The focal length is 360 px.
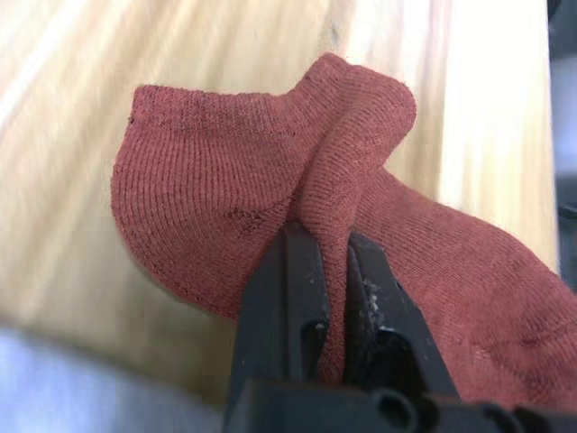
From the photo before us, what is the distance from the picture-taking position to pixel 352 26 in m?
0.156

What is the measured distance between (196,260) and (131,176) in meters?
0.030

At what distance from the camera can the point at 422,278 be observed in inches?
4.02

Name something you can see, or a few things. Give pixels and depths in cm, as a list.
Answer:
- rust-red sock (224, 189): 9.9 cm

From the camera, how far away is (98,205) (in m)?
0.107

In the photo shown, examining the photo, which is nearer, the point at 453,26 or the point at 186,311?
the point at 186,311

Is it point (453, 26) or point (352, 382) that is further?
point (453, 26)

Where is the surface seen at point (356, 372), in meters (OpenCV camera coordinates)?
(0.013, 0.030, 0.068)

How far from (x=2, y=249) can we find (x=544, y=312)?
156 millimetres

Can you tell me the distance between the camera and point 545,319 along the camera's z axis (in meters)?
0.099

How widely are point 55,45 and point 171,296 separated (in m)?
0.106

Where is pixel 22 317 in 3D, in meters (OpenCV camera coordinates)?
(-0.071, 0.027, 0.094)

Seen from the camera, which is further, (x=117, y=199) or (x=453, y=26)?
(x=453, y=26)

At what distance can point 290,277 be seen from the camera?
69mm

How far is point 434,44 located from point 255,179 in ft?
0.383

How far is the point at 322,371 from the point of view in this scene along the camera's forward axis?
0.244 feet

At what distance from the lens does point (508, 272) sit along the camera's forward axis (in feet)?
0.344

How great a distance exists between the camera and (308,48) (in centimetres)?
14.9
